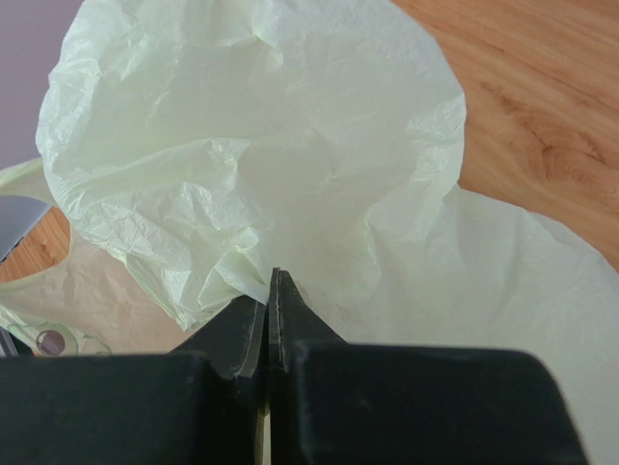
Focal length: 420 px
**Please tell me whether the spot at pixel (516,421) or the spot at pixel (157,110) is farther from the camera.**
the spot at pixel (157,110)

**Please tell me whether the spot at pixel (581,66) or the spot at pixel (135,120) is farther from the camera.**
the spot at pixel (581,66)

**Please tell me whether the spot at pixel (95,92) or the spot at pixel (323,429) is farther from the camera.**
the spot at pixel (95,92)

